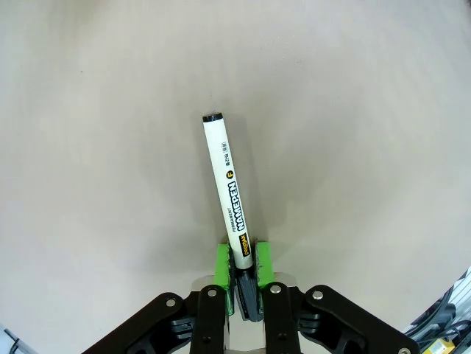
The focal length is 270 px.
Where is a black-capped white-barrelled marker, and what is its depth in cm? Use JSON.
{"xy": [213, 122], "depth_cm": 12.3}
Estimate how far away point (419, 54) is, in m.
0.111
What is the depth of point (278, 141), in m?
0.133
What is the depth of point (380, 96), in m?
0.122
